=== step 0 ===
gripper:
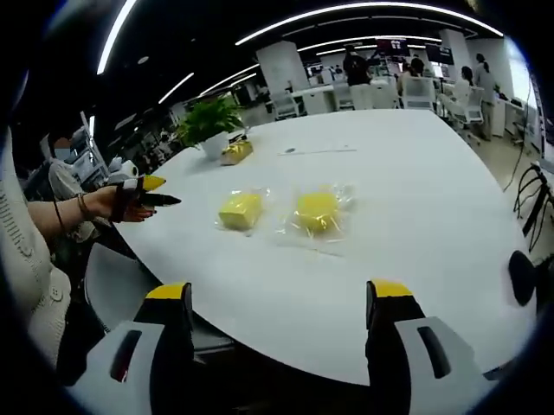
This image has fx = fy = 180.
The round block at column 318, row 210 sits 31.6 centimeters from the camera.
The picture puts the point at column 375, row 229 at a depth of 28.4 centimeters.
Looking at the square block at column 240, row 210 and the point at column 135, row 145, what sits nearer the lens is the square block at column 240, row 210.
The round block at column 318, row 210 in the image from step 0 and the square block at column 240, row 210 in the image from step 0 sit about 16.9 centimeters from each other.
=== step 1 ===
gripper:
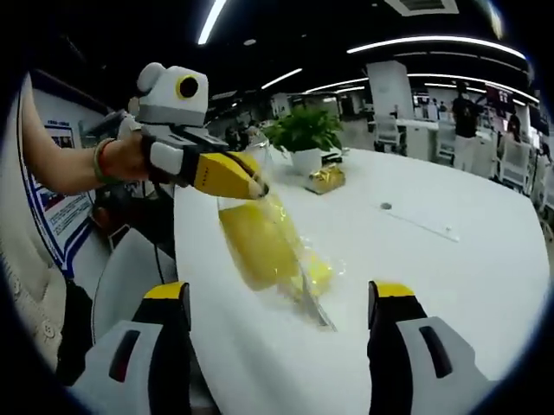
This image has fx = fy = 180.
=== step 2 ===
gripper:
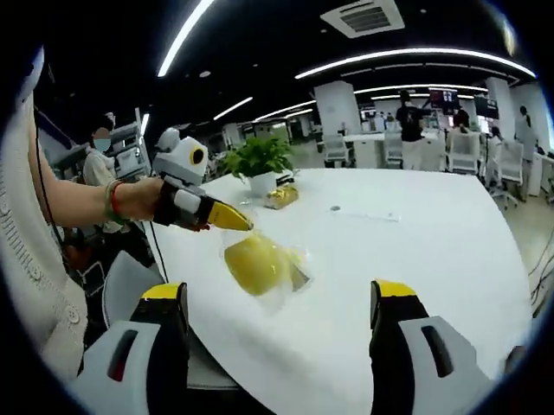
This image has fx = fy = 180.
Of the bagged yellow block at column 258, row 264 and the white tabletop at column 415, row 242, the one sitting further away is the white tabletop.
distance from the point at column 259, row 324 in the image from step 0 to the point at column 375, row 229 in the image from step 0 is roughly 24.2 centimeters
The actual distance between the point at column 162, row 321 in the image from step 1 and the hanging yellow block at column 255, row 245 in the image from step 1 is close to 8.0 centimeters.
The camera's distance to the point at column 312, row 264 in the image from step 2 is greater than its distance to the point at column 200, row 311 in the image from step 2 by 8.7 centimeters.
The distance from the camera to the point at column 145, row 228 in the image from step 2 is 100.0 centimeters.
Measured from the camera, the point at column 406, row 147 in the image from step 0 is 45.3 centimeters away.
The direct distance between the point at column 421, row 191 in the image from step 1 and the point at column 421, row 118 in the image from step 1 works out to 525.5 centimeters.
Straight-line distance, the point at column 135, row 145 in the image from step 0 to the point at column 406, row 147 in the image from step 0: 635.9 centimeters.
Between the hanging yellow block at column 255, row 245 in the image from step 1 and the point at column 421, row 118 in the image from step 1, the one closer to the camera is the hanging yellow block at column 255, row 245 in the image from step 1.
